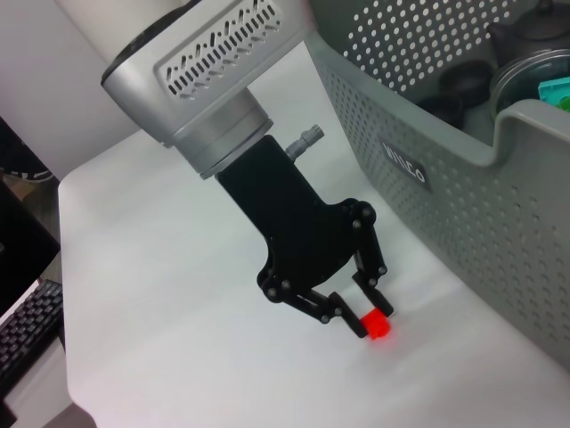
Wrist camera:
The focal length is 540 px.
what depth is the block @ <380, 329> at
Around 14.0 inches

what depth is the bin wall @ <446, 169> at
Around 10.3 inches

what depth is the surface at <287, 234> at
Around 11.7 inches

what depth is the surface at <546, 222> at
Around 8.3 inches

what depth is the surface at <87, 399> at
Around 17.2 inches

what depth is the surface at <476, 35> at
Around 19.4 inches

